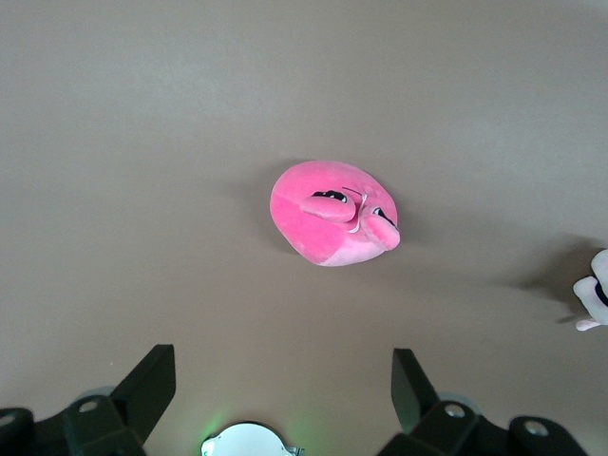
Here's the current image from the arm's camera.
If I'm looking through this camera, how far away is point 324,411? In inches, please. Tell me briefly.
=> The depth of point 324,411 is 27.6 in.
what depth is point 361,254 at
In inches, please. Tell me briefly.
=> Seen from the camera, point 361,254 lies at a depth of 19.8 in.
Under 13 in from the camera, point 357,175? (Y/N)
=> N
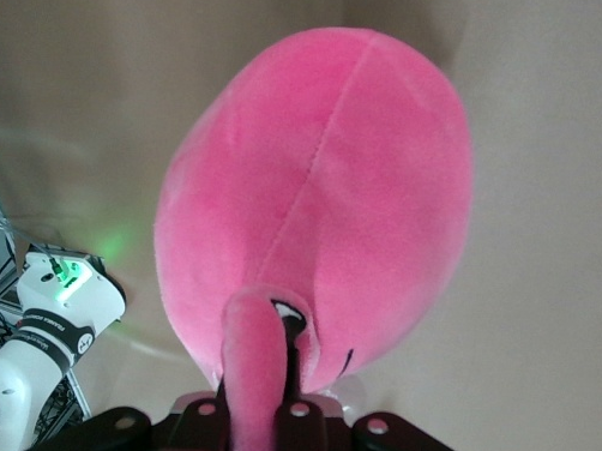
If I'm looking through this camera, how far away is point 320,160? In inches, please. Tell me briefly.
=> The depth of point 320,160 is 6.8 in.
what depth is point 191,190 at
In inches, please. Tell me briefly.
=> Seen from the camera, point 191,190 lies at a depth of 7.1 in.
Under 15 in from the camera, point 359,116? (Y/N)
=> Y
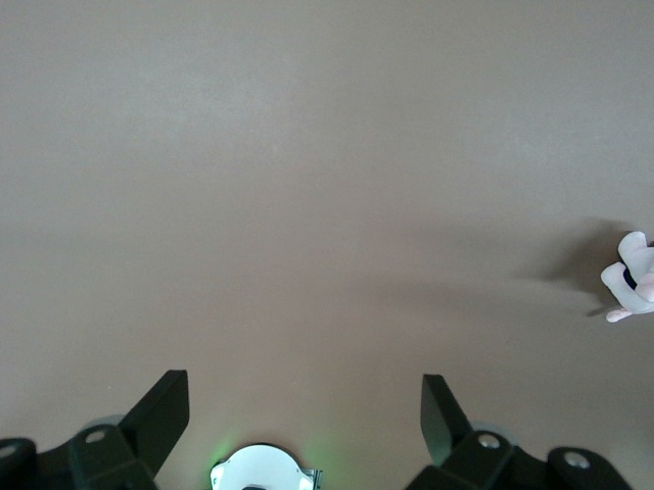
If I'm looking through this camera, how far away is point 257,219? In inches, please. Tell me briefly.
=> The depth of point 257,219 is 24.4 in.
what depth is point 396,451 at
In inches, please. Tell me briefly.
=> Seen from the camera, point 396,451 lies at a depth of 27.7 in.
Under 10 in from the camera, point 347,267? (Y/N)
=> N
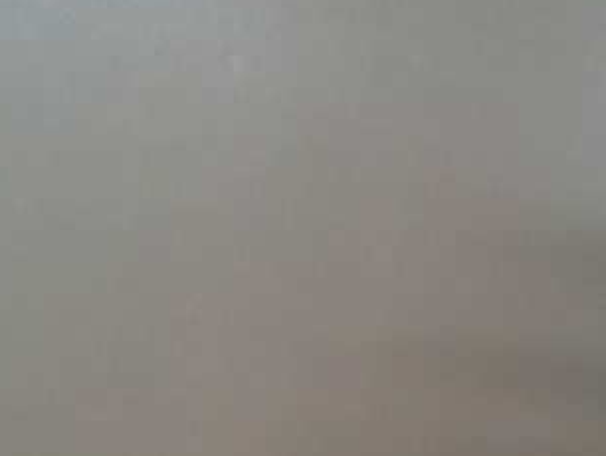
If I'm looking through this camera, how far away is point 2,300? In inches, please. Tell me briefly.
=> The depth of point 2,300 is 25.2 in.
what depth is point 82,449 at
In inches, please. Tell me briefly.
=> Seen from the camera, point 82,449 lies at a depth of 25.8 in.
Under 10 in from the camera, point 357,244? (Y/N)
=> N
